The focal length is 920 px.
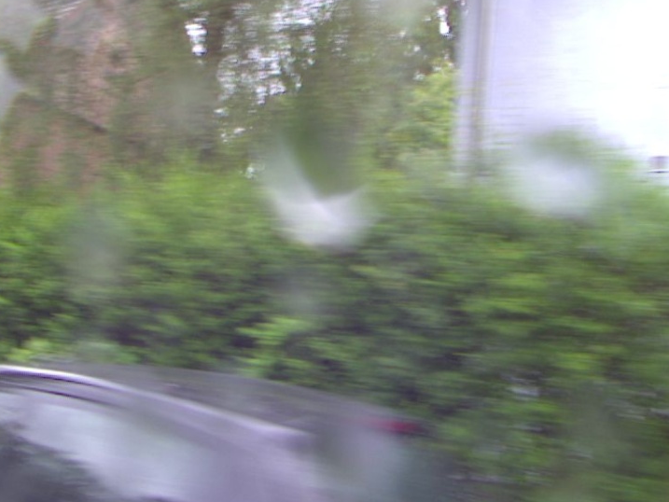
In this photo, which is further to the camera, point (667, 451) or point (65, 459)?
point (667, 451)

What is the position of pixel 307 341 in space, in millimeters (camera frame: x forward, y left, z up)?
(7882, 240, -750)

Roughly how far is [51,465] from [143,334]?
6158mm

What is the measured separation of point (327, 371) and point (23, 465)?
5.31m

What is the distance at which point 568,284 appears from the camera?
668 centimetres

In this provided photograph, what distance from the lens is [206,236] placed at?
8.21 metres

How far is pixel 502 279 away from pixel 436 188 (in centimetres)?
110

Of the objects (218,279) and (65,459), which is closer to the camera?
(65,459)

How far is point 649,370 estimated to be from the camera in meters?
6.33

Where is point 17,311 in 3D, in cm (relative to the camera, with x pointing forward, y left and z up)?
(929, 329, -58)

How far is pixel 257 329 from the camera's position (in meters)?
8.00

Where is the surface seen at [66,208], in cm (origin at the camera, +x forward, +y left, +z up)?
(1098, 322, 50)

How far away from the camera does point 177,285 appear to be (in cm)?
798

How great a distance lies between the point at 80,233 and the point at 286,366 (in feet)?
9.82

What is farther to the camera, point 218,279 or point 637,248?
point 218,279

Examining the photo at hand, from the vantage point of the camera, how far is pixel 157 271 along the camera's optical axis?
8260 millimetres

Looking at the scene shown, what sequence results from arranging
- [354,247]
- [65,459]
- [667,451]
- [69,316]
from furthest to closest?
[69,316], [354,247], [667,451], [65,459]

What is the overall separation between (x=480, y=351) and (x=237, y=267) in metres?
2.28

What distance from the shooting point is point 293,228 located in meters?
8.42

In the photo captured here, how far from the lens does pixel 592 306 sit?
6.78 m

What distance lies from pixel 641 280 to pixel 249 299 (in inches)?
126

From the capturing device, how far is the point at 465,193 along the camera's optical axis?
7901mm

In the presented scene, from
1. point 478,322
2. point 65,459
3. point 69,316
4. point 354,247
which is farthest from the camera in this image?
point 69,316
